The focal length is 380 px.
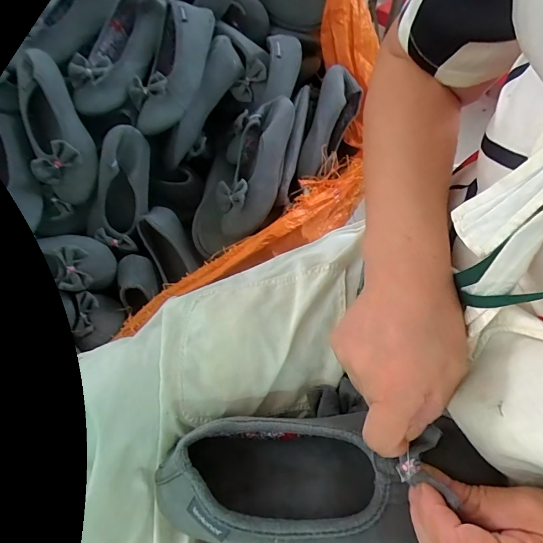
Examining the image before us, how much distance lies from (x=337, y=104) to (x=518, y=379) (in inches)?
21.67

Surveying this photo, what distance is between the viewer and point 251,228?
593 mm

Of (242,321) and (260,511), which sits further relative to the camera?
(242,321)

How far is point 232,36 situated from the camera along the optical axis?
692mm

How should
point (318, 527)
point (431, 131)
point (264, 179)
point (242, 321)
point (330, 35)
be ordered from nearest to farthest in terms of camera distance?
point (318, 527)
point (431, 131)
point (242, 321)
point (264, 179)
point (330, 35)

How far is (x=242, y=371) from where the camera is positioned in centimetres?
31.0

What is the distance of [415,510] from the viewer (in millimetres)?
235

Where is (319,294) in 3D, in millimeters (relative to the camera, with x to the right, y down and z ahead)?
(43, 20, 336)

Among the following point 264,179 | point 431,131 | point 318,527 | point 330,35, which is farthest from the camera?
point 330,35

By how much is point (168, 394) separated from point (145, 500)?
0.300ft

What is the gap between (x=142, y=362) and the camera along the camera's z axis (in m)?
0.31

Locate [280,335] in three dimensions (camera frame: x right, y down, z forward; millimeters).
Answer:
(8, 55, 323)

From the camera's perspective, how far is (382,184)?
27.9 cm

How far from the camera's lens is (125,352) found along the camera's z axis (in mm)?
318

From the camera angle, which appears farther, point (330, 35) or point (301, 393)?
point (330, 35)

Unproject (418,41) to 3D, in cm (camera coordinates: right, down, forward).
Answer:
(10.5, -16.4, 26.7)

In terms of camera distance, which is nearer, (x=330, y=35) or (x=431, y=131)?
(x=431, y=131)

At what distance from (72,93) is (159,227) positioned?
0.28 m

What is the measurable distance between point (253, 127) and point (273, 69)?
0.12 m

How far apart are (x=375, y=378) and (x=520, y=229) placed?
0.11m

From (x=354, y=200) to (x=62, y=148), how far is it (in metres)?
0.49

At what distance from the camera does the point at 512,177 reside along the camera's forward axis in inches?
6.56

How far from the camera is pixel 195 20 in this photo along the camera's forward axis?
652 millimetres
